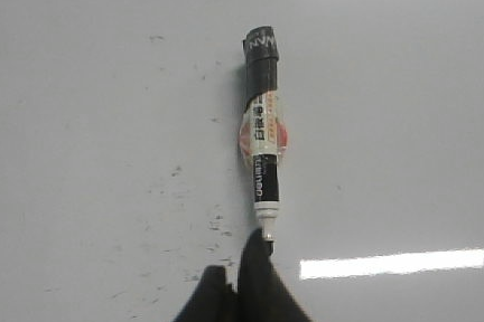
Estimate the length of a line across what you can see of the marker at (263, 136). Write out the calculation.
Physical size ~ 12.8 cm
Endpoints: (263, 27), (263, 238)
Apparent size = 238 - 27 = 211 px
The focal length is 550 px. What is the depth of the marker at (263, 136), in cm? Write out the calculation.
Depth = focal length * physical size / apparent size = 550 * 12.8 / 211 = 33.4 cm
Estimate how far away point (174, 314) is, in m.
0.33
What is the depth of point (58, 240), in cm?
33.9
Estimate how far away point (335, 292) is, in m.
0.33
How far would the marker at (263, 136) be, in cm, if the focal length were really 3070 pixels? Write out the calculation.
Depth = focal length * physical size / apparent size = 3070 * 12.8 / 211 = 186.2 cm
